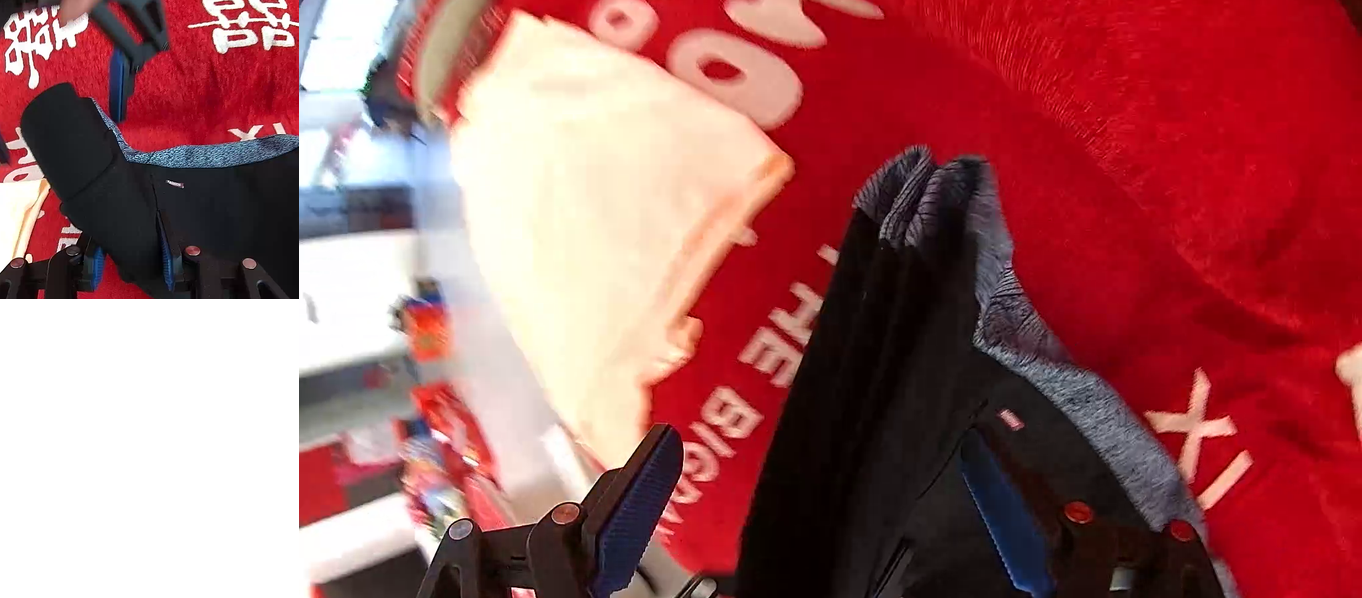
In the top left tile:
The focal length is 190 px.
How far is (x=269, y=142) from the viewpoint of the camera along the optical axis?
0.202 meters

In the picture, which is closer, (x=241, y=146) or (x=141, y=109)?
(x=241, y=146)

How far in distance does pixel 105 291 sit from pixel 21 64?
368 mm

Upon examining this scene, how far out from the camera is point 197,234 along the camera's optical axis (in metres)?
0.160

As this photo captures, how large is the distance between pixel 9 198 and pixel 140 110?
27.8 cm

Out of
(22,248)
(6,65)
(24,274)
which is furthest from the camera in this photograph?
(6,65)

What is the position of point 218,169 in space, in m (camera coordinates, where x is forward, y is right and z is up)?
(0.210, 0.082, -0.022)

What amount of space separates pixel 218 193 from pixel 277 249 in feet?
0.292

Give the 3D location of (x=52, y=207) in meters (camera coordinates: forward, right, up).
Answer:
(0.236, -0.140, -0.082)

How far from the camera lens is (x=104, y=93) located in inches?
10.86

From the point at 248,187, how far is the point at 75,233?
0.209m

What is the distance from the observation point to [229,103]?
10.77 inches

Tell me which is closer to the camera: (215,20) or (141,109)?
(215,20)

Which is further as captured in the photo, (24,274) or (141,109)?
(141,109)

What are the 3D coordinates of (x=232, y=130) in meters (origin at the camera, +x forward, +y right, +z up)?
(0.279, 0.132, 0.033)

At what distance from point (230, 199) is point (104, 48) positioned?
257 millimetres

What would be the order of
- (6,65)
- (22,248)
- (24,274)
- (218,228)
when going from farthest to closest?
1. (6,65)
2. (22,248)
3. (218,228)
4. (24,274)

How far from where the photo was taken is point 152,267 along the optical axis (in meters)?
0.090

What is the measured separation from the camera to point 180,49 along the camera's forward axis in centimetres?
23.6

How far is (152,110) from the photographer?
29.6 centimetres

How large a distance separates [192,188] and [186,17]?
0.755 ft

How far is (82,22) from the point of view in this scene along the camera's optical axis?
0.738 ft

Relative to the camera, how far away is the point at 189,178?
20.9 cm
